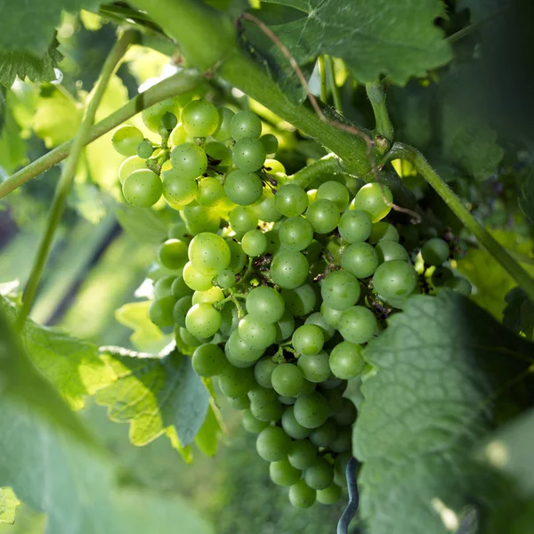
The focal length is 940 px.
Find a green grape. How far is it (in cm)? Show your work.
Pixel: (395, 279)
Edges: (373, 283), (416, 276)
Size in pixels = sqrt((416 - 373)^2 + (283 - 276)^2) = 44 px
Real size ≈ 1.5 cm
Depth = focal length * real size / size in pixels = 940 * 1.5 / 44 = 32.0 cm
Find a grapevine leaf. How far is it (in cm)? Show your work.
Pixel: (155, 394)
Edges: (102, 356), (203, 420)
Size in pixels = sqrt((203 - 102)^2 + (420 - 356)^2) = 120 px
Real size ≈ 5.0 cm
Depth = focal length * real size / size in pixels = 940 * 5.0 / 120 = 39.2 cm
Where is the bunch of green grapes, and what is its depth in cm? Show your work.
Pixel: (281, 289)
Edges: (224, 108), (338, 496)
Size in pixels = sqrt((338 - 224)^2 + (496 - 108)^2) = 404 px
Real size ≈ 14.3 cm
Depth = focal length * real size / size in pixels = 940 * 14.3 / 404 = 33.3 cm
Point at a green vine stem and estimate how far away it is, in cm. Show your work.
Pixel: (70, 172)
Edges: (17, 324), (129, 30)
Size in pixels = sqrt((129 - 17)^2 + (324 - 30)^2) = 315 px
Real size ≈ 10.0 cm
Depth = focal length * real size / size in pixels = 940 * 10.0 / 315 = 29.8 cm
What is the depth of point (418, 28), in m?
0.29
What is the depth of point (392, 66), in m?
0.29
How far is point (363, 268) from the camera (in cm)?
31.5
